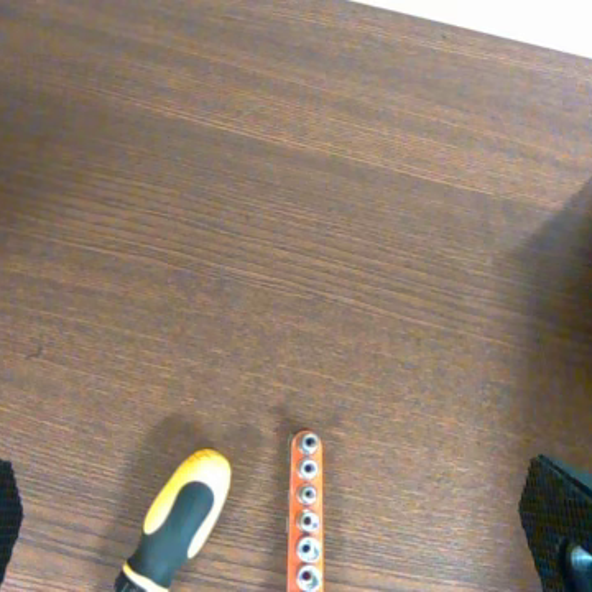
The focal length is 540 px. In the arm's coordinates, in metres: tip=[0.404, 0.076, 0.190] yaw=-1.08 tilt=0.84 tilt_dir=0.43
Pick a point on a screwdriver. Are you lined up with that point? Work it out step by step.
Screwdriver: at (191, 500)
Where the gripper would land, going straight down: (243, 501)
Offset right in the image ~ -0.025 m
Offset up in the image ~ 0.000 m
Image right, in the arm's axes = (cos(yaw), sin(yaw)) = (cos(-1.08), sin(-1.08)) = (0.471, -0.882)
Image up, in the arm's axes = (-sin(yaw), cos(yaw)) = (0.882, 0.471)
Move = offset right * image right + offset up * image up = -0.025 * (0.471, -0.882) + 0.000 * (0.882, 0.471) = (-0.012, 0.022) m
Target = tip + move = (0.404, 0.076) + (-0.012, 0.022) = (0.392, 0.098) m
Length of the move = sqrt((-0.012)**2 + 0.022**2) = 0.025 m
Lined up (within 0.02 m)? 0.025 >= 0.02, so no
